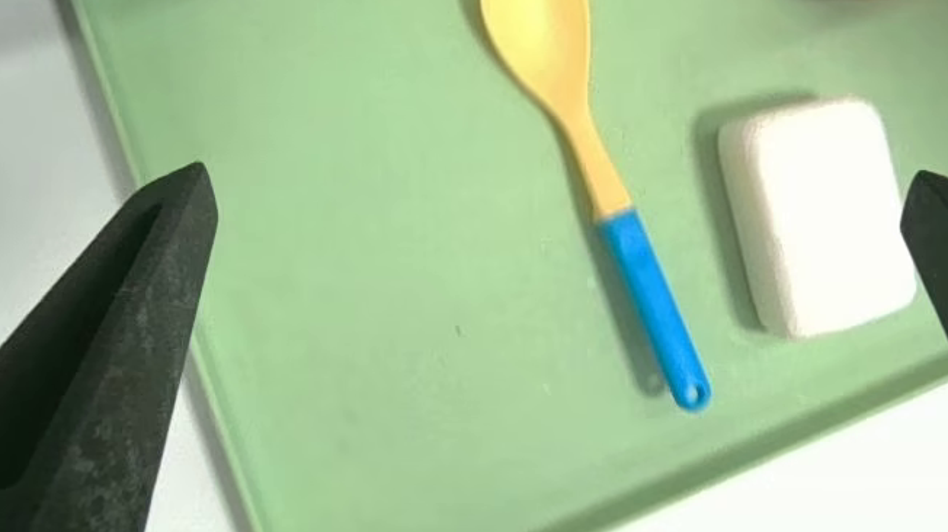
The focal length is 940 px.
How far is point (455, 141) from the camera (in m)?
0.346
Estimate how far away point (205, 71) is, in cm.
32.6
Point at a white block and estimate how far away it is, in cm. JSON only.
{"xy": [807, 167], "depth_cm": 35.0}
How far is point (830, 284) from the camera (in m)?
0.349
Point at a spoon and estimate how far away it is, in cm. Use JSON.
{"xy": [535, 7], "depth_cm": 35.1}
